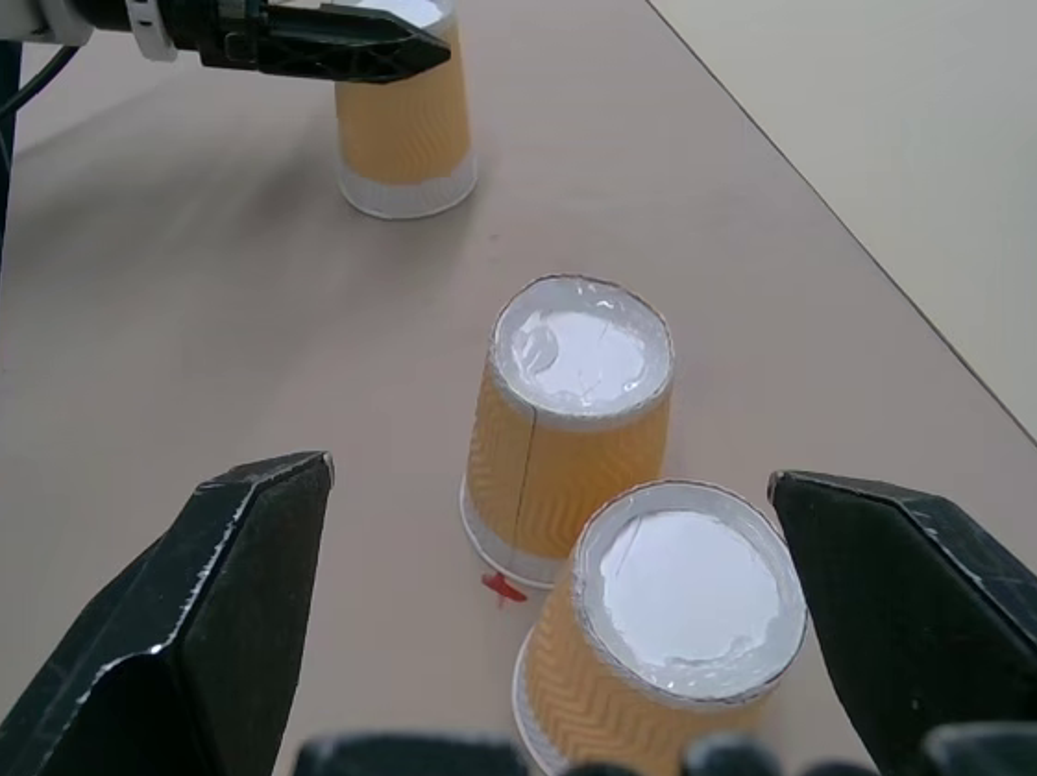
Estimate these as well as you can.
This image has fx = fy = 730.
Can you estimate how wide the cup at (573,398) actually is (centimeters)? Somewhere near 5.9 centimeters.
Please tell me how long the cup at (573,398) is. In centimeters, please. I'd guess 10.6 centimeters.
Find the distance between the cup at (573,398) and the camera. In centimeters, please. It's roughly 19.9 centimeters from the lens.
